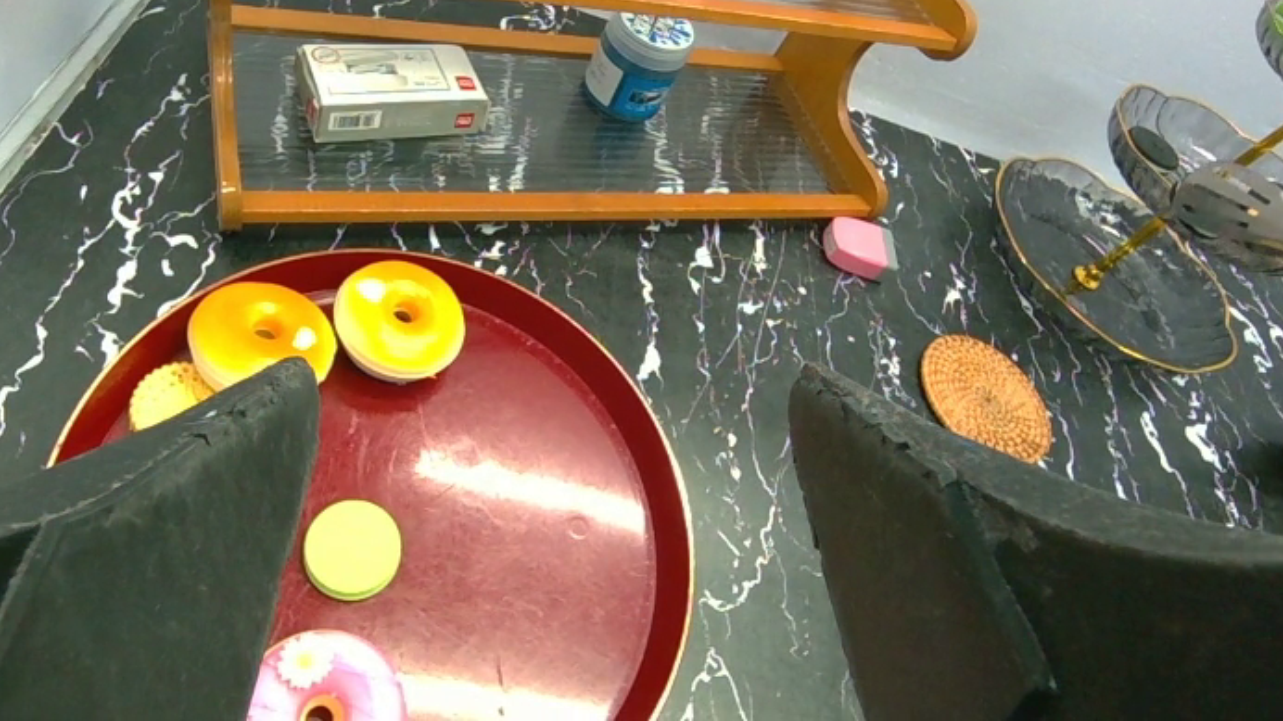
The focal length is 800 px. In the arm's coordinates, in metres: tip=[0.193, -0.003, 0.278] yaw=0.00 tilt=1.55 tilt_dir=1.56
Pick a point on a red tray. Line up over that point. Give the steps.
Red tray: at (527, 619)
Where the gripper would land: (371, 666)
Gap right in the picture ≈ 0.074 m
Gap up in the picture ≈ 0.033 m
Picture right, in the arm's axes = (cos(yaw), sin(yaw)) = (cos(0.00), sin(0.00)) = (1.000, 0.000)
Picture up, in the arm's axes = (-sin(yaw), cos(yaw)) = (0.000, 1.000)
Move = gap right * picture right + gap up * picture up = 0.074 * (1.000, 0.000) + 0.033 * (0.000, 1.000) = (0.074, 0.033) m
Goal = tip + move = (0.193, -0.003) + (0.074, 0.033) = (0.267, 0.030) m
Length of the move = sqrt(0.074^2 + 0.033^2) = 0.081 m
Lined up before the move (within 0.02 m)? 0.081 >= 0.02, so no
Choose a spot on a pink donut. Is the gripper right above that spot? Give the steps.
Pink donut: at (330, 673)
Where the gripper would land: (371, 666)
Gap right in the picture ≈ -0.016 m
Gap up in the picture ≈ -0.004 m
Picture right, in the arm's axes = (cos(yaw), sin(yaw)) = (cos(0.00), sin(0.00)) = (1.000, 0.000)
Picture up, in the arm's axes = (-sin(yaw), cos(yaw)) = (0.000, 1.000)
Move = gap right * picture right + gap up * picture up = -0.016 * (1.000, 0.000) + (-0.004) * (0.000, 1.000) = (-0.016, -0.004) m
Goal = tip + move = (0.193, -0.003) + (-0.016, -0.004) = (0.177, -0.007) m
Length of the move = sqrt((-0.016)^2 + (-0.004)^2) = 0.016 m
Lined up (within 0.02 m)? 0.016 < 0.02, so yes
